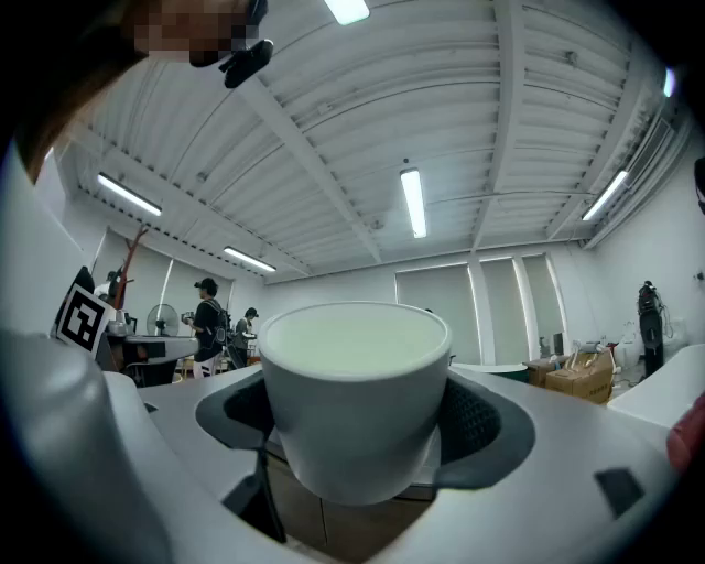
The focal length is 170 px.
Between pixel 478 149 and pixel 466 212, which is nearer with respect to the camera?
pixel 478 149

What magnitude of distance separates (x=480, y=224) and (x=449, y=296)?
173.6 centimetres

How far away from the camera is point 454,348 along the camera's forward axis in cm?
316.3

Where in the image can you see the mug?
(355, 392)

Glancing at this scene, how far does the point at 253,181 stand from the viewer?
6.572ft

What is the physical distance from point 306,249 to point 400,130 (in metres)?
3.14

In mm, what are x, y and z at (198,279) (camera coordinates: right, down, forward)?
(-4643, -83, 3933)

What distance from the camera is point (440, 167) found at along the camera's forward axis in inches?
71.21

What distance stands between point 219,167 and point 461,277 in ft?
16.44

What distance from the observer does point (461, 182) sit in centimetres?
196.1

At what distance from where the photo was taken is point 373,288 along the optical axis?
429.3 centimetres

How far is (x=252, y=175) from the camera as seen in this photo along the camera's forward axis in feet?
6.28

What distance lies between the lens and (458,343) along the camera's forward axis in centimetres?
316.4

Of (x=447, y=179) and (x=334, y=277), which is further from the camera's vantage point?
(x=334, y=277)

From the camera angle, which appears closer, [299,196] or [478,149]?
[478,149]

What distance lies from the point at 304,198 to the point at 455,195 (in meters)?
2.38

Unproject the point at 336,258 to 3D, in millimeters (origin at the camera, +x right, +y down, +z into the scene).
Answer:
(-464, -632, 4402)

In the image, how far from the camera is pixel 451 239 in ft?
11.10
